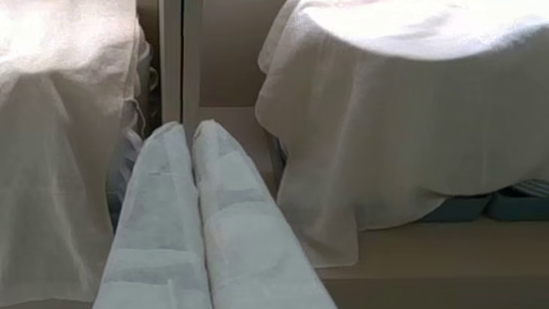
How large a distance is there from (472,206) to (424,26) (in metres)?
0.262

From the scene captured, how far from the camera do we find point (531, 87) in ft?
2.719

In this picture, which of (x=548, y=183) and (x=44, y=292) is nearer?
(x=44, y=292)

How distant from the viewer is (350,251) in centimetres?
86.5

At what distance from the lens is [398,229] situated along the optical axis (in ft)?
3.005

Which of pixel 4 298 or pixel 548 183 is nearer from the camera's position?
pixel 4 298

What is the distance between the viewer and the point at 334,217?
855mm

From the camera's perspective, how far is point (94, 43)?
78.6cm

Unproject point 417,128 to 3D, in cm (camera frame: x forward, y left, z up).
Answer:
(82.0, -16.1, 2.9)

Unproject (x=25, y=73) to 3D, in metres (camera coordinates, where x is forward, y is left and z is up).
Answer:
(0.723, 0.287, 0.095)

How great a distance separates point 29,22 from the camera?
0.804m

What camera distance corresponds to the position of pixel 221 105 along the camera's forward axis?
1073mm

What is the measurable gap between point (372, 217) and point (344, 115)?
158mm

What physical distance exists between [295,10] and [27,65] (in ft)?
1.079

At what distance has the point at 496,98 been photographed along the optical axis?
826 mm

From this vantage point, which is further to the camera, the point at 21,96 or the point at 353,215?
the point at 353,215

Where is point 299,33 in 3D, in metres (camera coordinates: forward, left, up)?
(0.813, -0.026, 0.144)

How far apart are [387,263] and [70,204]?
40.9 centimetres

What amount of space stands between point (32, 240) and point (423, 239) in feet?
1.662

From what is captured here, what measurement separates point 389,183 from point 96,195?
364 mm

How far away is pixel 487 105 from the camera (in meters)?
0.828
